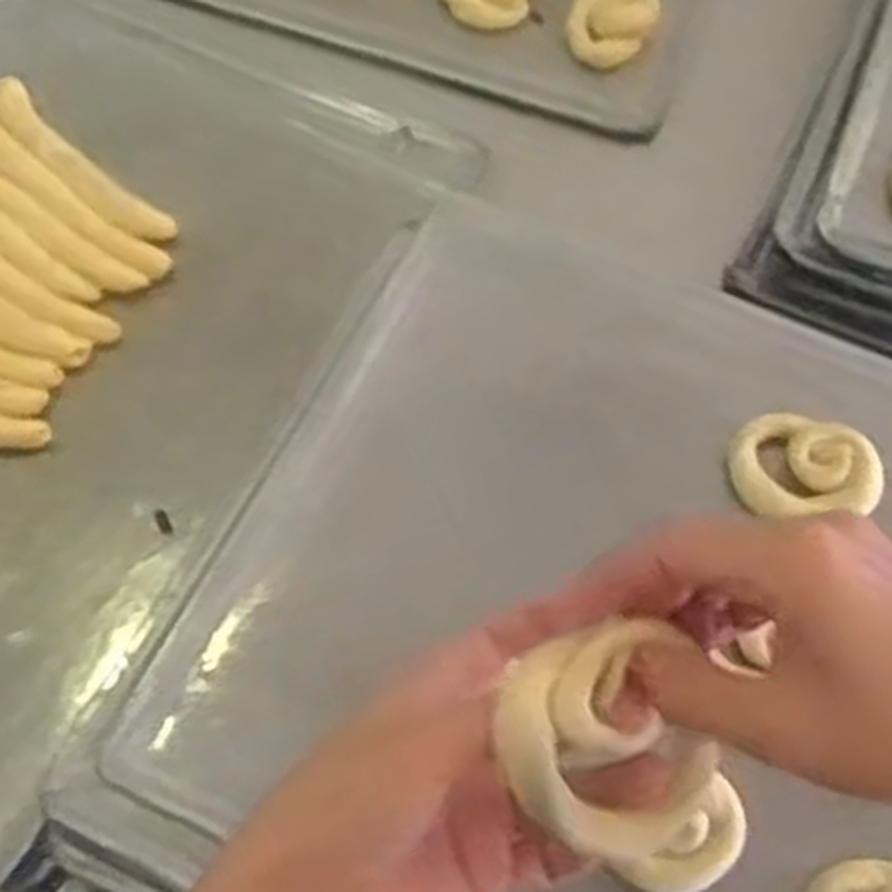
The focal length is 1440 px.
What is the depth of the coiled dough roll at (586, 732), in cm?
42.6
